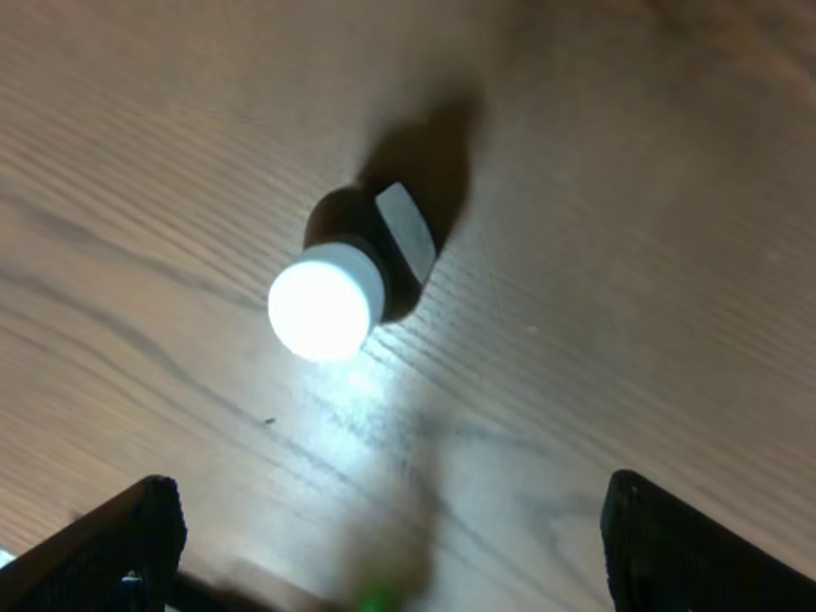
1. How far away does the white round cap near x=327, y=294 sit from the point where this was shot?
Close to 143 mm.
2. gripper cam: up or down to line up with the white round cap near x=327, y=294?
It's up.
3. left or right to line up w/ the white round cap near x=327, y=294?
Left, that's it.
